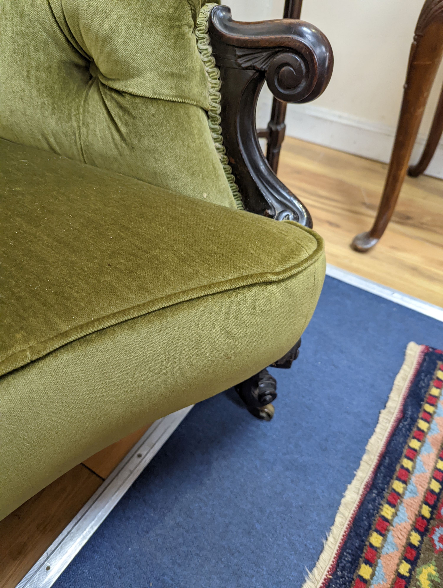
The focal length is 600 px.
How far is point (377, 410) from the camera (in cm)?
107.7
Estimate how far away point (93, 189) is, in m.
0.806
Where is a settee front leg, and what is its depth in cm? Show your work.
Location: (264, 387)
Endpoints: (249, 411), (299, 338)
Size in pixels = √((299 - 249)² + (411 - 338)²) = 88 px
Actual size ≈ 15.0 cm
Distance from the camera = focal length × actual size / size in pixels = 600 × 15.0 / 88 = 102.3 cm
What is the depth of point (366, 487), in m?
0.964
